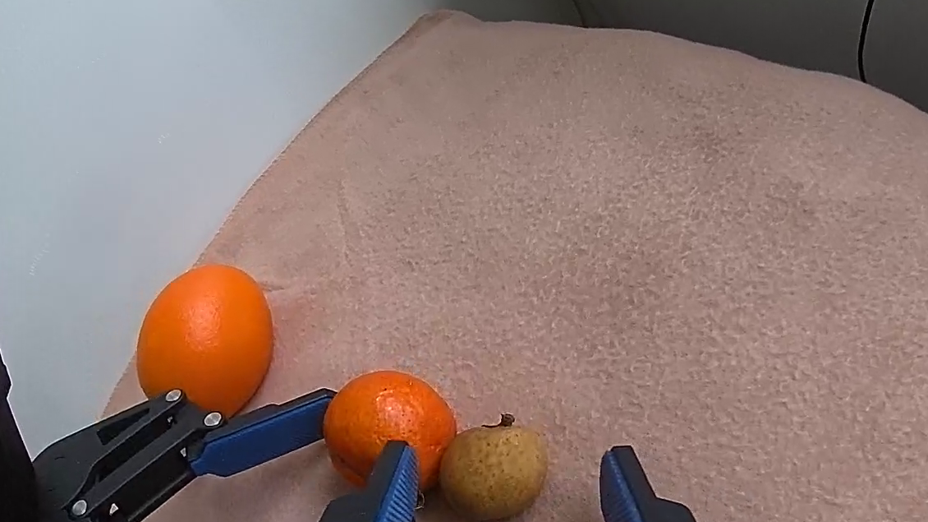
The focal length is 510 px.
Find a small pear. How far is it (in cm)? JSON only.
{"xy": [492, 468], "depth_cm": 12.8}
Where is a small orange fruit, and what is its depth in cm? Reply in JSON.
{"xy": [204, 334], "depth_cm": 18.3}
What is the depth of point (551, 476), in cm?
14.0
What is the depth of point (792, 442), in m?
0.114
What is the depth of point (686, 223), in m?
0.154
